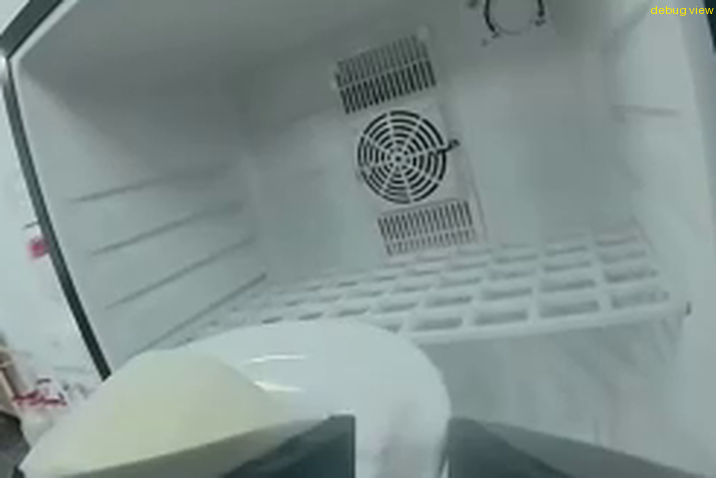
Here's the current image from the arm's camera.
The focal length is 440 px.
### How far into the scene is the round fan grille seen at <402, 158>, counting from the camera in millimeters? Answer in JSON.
{"result_mm": 370}

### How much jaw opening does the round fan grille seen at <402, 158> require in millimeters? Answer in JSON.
{"result_mm": 80}

